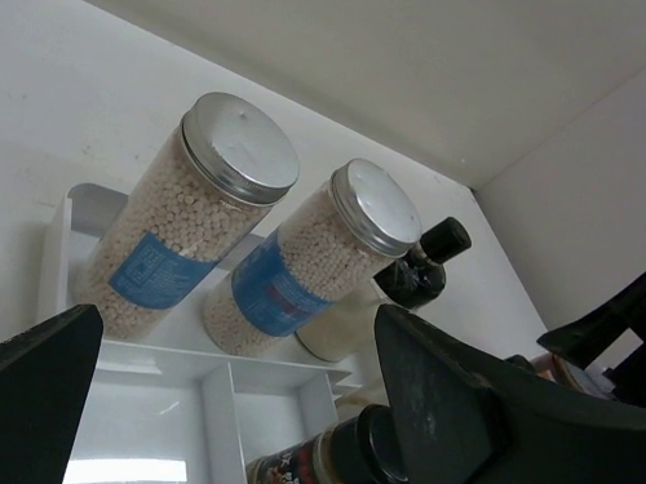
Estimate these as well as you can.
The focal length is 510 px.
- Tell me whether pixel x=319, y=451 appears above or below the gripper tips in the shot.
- below
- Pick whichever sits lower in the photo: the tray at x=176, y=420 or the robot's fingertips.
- the tray at x=176, y=420
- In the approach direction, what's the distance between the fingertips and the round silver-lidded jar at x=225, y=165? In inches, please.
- 3 inches
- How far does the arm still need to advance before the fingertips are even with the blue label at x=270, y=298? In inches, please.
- 4 inches
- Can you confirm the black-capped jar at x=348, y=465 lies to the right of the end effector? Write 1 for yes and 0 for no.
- 1
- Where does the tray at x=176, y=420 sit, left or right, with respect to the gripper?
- left
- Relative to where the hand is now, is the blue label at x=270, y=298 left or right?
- right
